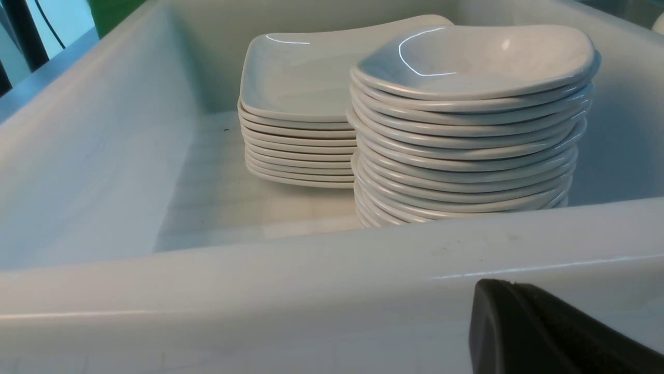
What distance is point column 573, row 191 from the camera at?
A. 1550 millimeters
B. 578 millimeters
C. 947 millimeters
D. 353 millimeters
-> D.
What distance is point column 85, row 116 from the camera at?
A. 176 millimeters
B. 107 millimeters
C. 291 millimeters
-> C.
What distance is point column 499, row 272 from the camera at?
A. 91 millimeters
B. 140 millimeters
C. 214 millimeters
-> B.
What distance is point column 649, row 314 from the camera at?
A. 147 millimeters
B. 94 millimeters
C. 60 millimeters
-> A.
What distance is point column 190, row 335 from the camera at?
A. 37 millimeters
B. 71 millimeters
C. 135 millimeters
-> C.
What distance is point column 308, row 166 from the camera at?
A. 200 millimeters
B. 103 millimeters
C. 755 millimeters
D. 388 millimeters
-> D.
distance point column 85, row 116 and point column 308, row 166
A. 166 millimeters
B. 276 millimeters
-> A.
